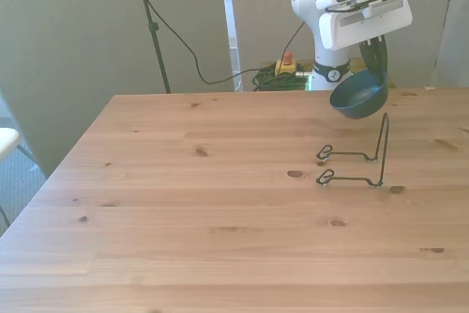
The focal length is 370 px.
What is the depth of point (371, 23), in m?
0.719
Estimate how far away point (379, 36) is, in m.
0.736
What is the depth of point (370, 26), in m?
0.718
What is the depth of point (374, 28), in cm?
72.2
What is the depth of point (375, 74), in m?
0.750
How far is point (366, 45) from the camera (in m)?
0.728
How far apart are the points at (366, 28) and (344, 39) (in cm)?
5.2
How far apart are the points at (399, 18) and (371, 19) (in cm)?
6.3
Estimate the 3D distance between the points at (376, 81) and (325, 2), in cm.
19.6
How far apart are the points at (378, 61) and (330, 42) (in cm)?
11.7
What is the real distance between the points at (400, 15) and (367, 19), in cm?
7.9
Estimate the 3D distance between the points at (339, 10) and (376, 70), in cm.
14.5
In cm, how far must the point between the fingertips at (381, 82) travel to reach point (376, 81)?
1.0
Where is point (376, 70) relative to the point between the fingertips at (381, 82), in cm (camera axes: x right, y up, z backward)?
-1.5, 2.3, 2.0
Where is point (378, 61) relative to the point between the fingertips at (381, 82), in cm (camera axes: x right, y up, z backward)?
-1.1, 3.9, 2.1
